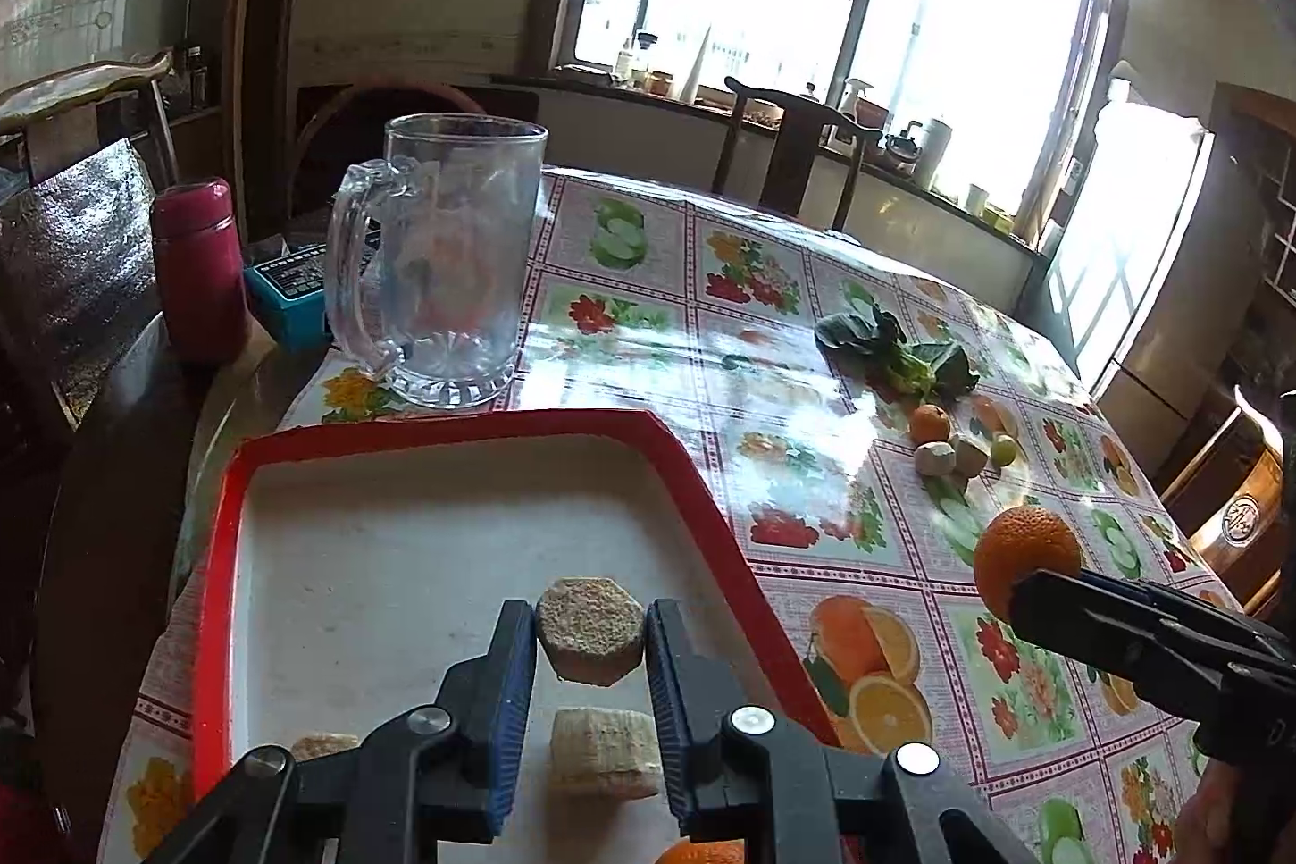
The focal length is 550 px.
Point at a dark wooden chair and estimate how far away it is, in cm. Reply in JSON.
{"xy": [786, 144], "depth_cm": 123.3}
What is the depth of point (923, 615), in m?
0.248
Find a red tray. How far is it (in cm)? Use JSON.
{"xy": [678, 473], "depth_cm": 25.7}
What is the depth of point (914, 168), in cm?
131.9
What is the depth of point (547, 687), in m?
0.192
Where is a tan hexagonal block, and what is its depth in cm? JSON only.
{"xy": [591, 628], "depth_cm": 11.3}
